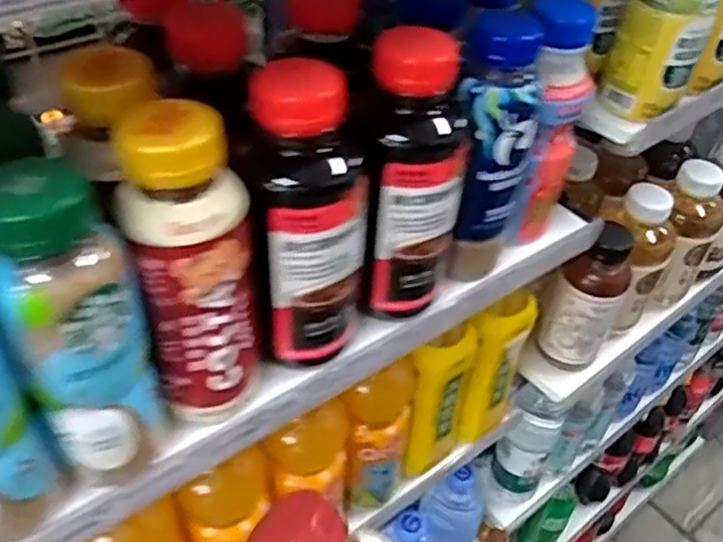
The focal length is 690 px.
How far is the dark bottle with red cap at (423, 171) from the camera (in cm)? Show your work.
Edges: (421, 25), (412, 315)
Physical size ≈ 16.1 cm
Apparent size = √((421 - 412)² + (315 - 25)²) = 290 px
Distance from the camera = focal length × physical size / apparent size = 690 × 16.1 / 290 = 38.3 cm
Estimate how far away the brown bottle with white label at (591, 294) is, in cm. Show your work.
Edges: (619, 223), (558, 365)
Physical size ≈ 14.1 cm
Apparent size = √((619 - 558)² + (365 - 223)²) = 155 px
Distance from the camera = focal length × physical size / apparent size = 690 × 14.1 / 155 = 62.8 cm
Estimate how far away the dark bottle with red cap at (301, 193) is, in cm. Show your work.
Edges: (305, 57), (317, 364)
Physical size ≈ 15.9 cm
Apparent size = √((317 - 305)² + (364 - 57)²) = 307 px
Distance from the camera = focal length × physical size / apparent size = 690 × 15.9 / 307 = 35.7 cm
